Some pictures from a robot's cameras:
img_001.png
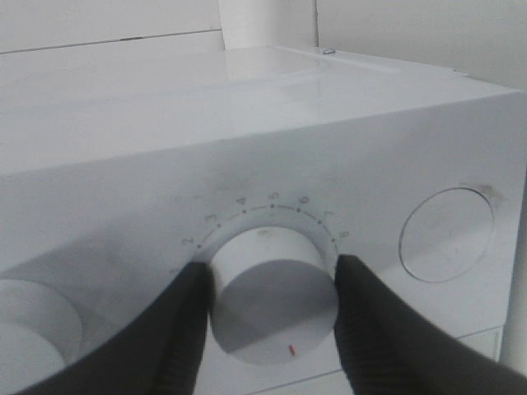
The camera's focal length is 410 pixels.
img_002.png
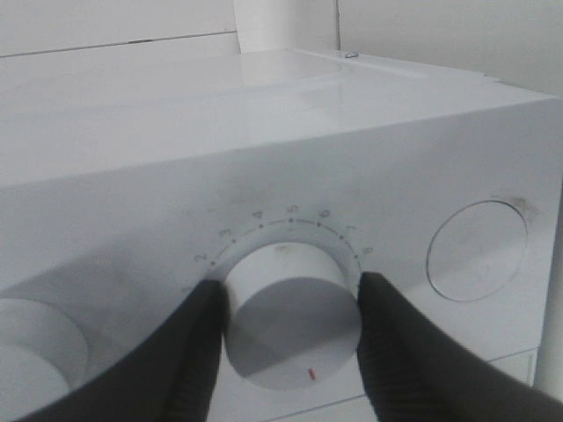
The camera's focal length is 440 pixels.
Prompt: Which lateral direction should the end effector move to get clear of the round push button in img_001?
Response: left

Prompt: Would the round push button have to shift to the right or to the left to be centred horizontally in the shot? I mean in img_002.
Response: left

